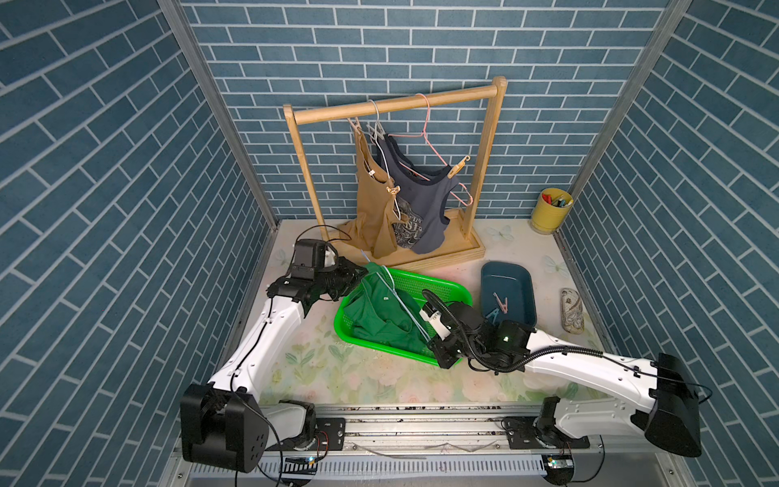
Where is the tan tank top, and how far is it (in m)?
(377, 228), 0.944 m
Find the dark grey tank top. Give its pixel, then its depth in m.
(420, 219), 1.001 m
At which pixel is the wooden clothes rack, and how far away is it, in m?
(470, 245), 1.156 m
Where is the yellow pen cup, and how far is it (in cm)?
(553, 204), 115.6 cm
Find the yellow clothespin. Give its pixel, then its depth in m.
(455, 171), 0.771 m
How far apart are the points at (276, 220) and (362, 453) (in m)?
0.92
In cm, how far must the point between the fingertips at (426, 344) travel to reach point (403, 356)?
7.3
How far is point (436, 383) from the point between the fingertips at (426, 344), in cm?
15.2
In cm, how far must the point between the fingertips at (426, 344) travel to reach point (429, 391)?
15.7
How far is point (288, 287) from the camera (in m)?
0.57
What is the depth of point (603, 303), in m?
1.00
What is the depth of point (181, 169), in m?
0.76
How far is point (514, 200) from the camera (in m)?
1.20
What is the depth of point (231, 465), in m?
0.41
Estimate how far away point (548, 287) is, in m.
1.05
